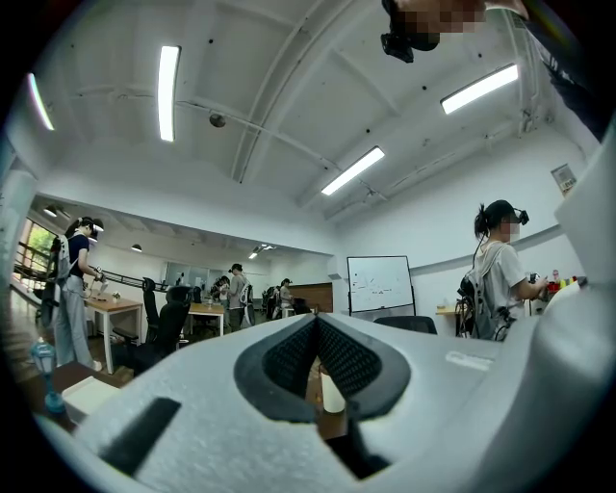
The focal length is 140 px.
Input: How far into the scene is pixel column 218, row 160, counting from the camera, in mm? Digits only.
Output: 2323
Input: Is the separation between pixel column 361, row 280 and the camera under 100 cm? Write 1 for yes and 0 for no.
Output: 0
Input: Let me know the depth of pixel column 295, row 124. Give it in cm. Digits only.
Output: 180.5
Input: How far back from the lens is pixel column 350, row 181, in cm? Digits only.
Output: 283.0
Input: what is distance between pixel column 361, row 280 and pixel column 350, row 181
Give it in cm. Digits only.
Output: 199.1
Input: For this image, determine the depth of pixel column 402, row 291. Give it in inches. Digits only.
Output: 85.5
